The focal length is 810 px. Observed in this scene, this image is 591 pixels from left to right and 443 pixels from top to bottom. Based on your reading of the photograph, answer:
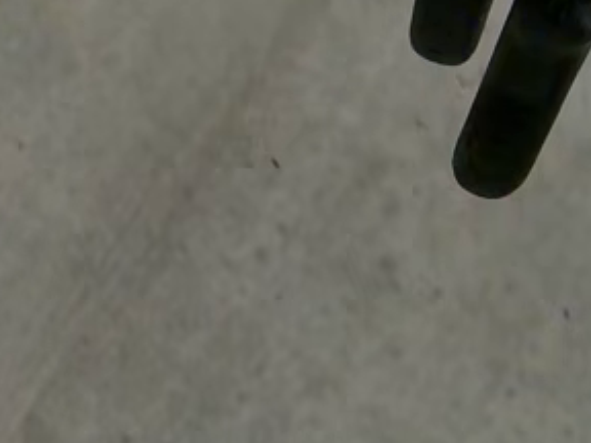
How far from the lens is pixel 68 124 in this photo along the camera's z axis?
0.729m

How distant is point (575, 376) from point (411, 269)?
150mm

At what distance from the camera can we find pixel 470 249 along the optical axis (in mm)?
674

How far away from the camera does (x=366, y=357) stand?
67.2 cm

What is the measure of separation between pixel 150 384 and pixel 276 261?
0.501 ft

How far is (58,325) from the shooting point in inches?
27.82

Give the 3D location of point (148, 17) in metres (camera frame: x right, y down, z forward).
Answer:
(-0.134, -0.185, 0.732)

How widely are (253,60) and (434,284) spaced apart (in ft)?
0.810

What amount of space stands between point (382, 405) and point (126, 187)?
0.952 feet

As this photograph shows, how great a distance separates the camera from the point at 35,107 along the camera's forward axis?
2.411 feet

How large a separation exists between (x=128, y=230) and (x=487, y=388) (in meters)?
0.330

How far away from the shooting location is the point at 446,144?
68.8 centimetres

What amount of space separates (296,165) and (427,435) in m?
0.248

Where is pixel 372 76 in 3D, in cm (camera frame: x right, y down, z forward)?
(6.3, -12.2, 70.1)

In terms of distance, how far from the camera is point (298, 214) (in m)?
0.694

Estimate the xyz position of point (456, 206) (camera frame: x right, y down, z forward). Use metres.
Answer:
(0.130, -0.012, 0.680)

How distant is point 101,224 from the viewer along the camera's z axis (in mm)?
713

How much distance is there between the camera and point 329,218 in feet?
2.265
